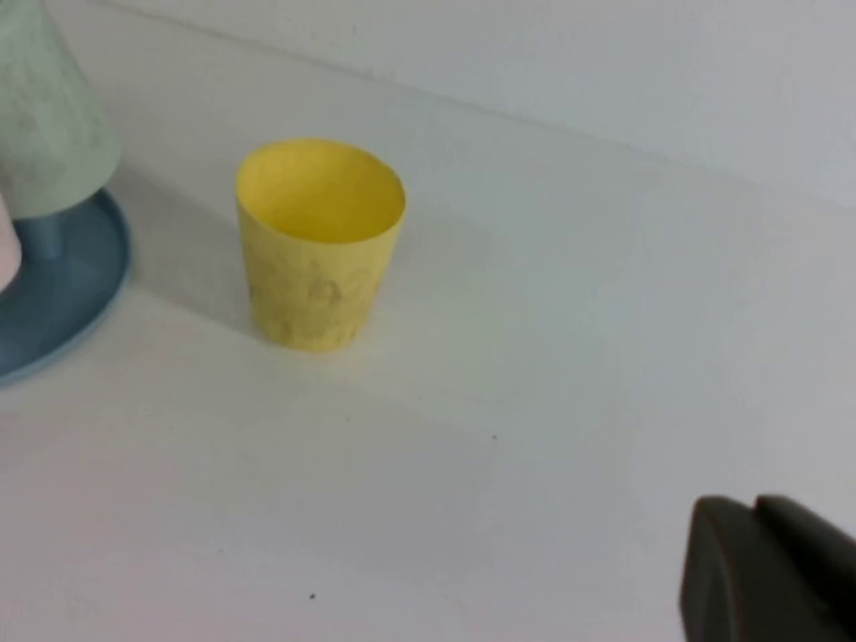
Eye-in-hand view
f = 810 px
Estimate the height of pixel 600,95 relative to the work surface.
32 mm
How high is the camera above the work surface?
310 mm
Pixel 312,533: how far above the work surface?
0 mm
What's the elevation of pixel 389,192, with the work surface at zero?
76 mm
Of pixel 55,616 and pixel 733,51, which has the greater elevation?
Pixel 733,51
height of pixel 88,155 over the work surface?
74 mm
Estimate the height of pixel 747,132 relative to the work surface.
34 mm
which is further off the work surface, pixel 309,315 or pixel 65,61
Pixel 65,61
